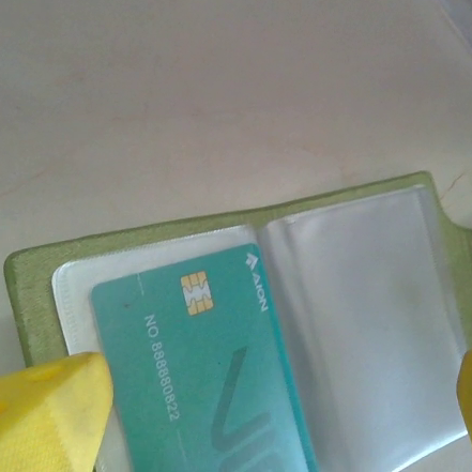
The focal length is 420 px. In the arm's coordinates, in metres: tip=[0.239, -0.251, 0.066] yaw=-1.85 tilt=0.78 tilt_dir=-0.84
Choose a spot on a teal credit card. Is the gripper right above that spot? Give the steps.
Teal credit card: pixel (206, 398)
Spot straight below the gripper: (231, 356)
Error right in the picture ≈ -0.008 m
Error up in the picture ≈ -0.012 m
Picture right, in the arm's axes = (cos(yaw), sin(yaw)) = (cos(-1.85), sin(-1.85)) = (-0.276, -0.961)
Picture up, in the arm's axes = (-sin(yaw), cos(yaw)) = (0.961, -0.276)
Move = error right × picture right + error up × picture up = -0.008 × (-0.276, -0.961) + (-0.012) × (0.961, -0.276) = (-0.009, 0.011) m
New position = tip + move = (0.239, -0.251) + (-0.009, 0.011) = (0.230, -0.240) m
Length of the move = √((-0.009)² + 0.011²) = 0.014 m
Lined up (within 0.02 m)? 0.014 < 0.02, so yes
